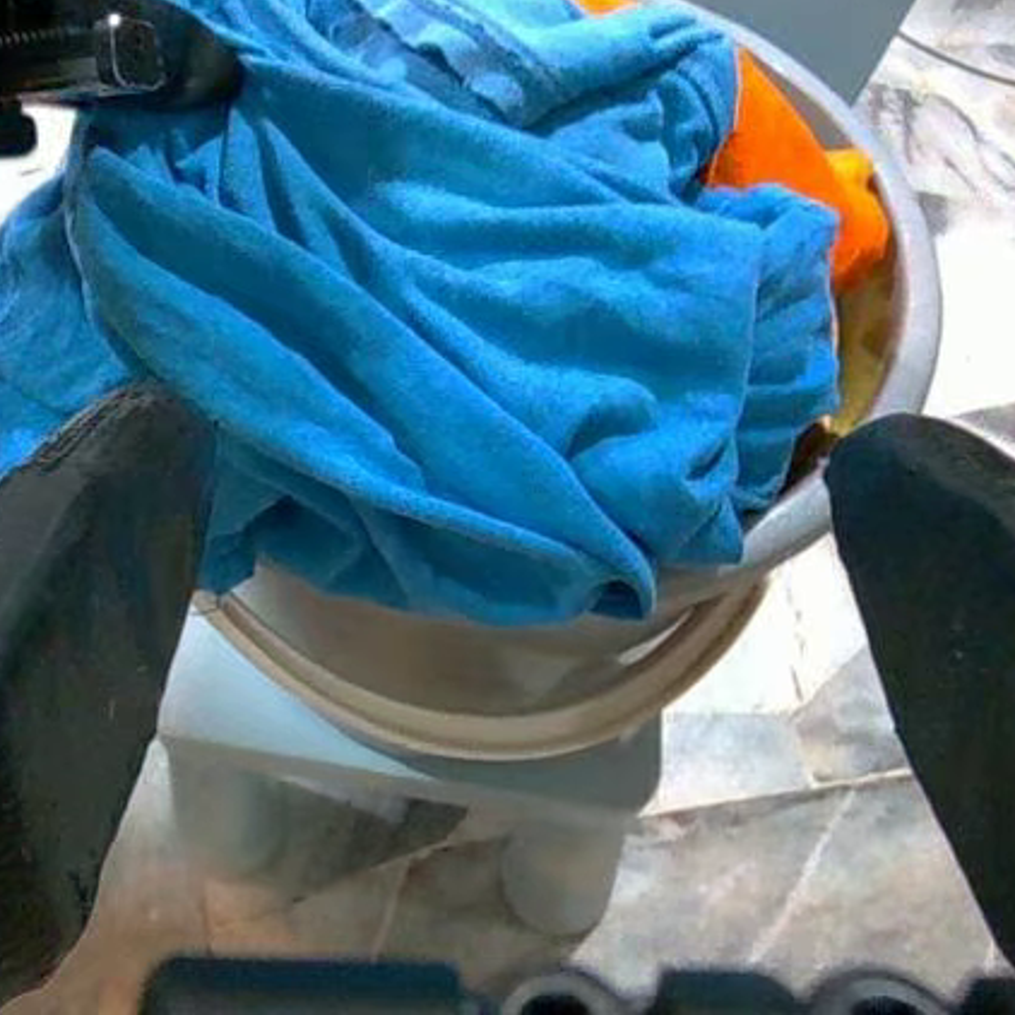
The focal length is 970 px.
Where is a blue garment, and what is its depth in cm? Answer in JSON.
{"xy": [506, 366], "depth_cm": 24.3}
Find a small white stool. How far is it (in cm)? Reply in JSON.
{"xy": [239, 737], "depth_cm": 54.2}
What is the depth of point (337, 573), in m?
0.257
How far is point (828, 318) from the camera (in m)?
0.283
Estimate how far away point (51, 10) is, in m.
0.211
